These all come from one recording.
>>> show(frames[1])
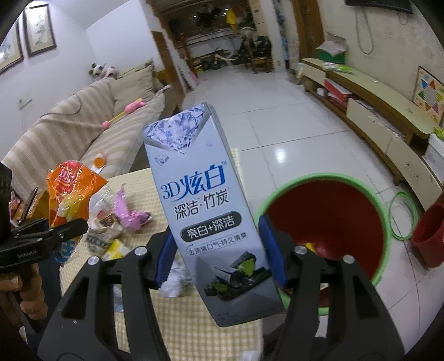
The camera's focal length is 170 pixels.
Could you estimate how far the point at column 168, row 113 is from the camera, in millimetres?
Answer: 1516 mm
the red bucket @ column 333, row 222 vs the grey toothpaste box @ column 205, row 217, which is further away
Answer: The red bucket
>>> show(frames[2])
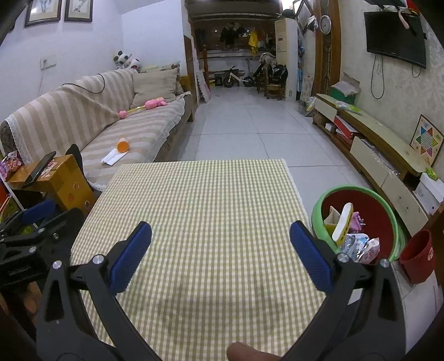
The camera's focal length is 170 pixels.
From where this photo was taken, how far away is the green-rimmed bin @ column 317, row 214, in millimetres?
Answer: 292 mm
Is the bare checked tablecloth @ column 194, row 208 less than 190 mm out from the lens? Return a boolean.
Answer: False
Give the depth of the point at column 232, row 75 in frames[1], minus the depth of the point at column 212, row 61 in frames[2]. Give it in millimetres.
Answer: -1072 mm
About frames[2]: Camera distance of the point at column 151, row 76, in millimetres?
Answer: 1452 mm
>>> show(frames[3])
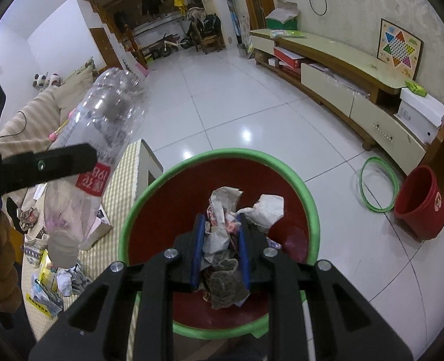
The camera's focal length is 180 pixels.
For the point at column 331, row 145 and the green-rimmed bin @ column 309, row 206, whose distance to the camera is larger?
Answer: The point at column 331, row 145
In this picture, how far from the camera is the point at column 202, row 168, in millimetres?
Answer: 269 mm
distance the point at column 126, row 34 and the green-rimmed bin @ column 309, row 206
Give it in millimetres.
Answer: 3943 mm
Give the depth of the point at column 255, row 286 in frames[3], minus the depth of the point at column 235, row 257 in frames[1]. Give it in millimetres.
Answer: -24 mm
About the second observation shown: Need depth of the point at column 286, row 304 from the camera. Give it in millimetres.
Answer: 194 mm
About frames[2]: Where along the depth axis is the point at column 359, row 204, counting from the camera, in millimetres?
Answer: 338 mm
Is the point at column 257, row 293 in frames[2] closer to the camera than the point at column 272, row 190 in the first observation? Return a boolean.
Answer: True
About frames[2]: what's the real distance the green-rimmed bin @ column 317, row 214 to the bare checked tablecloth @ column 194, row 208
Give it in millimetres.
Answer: 258 mm
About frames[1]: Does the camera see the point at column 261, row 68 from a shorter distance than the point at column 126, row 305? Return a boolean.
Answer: False
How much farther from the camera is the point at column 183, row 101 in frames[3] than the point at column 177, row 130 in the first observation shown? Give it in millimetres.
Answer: 1337 mm
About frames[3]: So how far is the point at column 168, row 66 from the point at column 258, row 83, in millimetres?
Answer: 2013 mm
